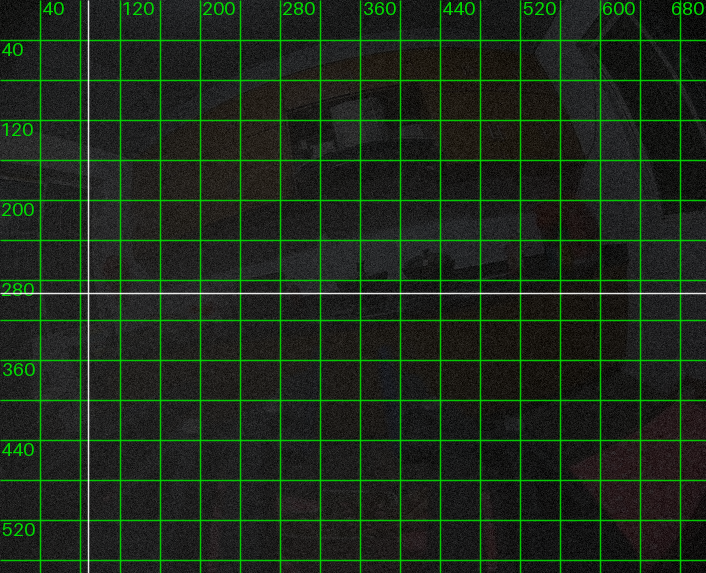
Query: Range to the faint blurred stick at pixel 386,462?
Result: about 1.17 meters
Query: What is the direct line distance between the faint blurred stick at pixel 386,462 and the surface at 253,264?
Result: about 1.63 meters
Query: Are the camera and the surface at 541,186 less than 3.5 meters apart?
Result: yes
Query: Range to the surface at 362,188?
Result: about 1.82 meters
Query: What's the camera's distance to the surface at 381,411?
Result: about 1.33 meters
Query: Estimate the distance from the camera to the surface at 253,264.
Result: about 1.98 meters
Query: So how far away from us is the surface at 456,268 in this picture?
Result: about 1.75 meters
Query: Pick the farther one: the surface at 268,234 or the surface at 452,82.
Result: the surface at 268,234
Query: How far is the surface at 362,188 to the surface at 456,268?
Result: about 0.86 meters
